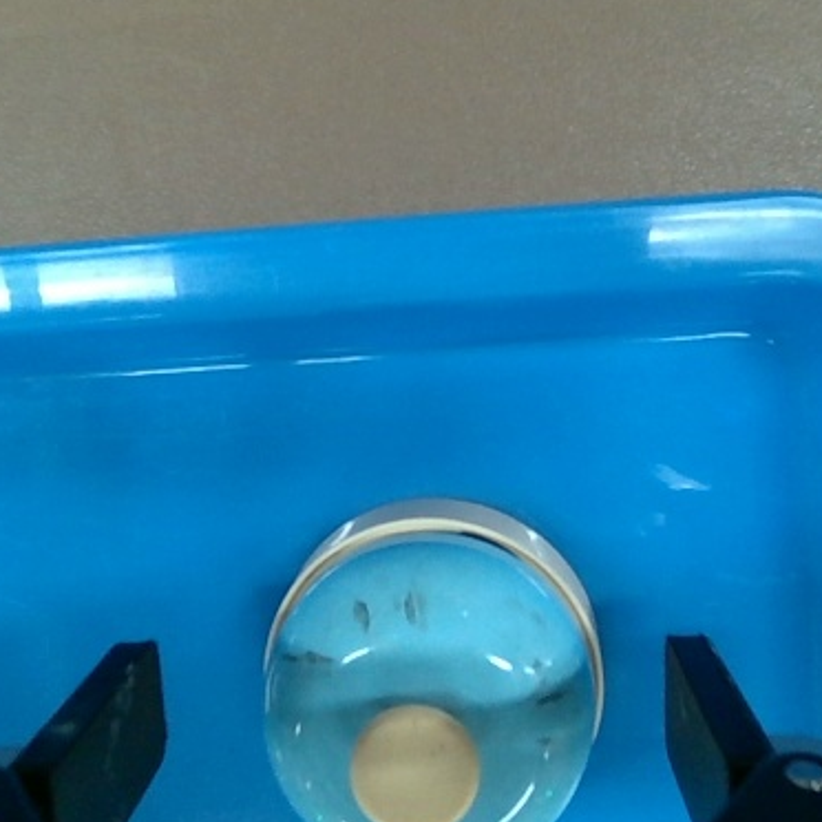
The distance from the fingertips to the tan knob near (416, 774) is 4 centimetres.
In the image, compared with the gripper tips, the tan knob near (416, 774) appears lower.
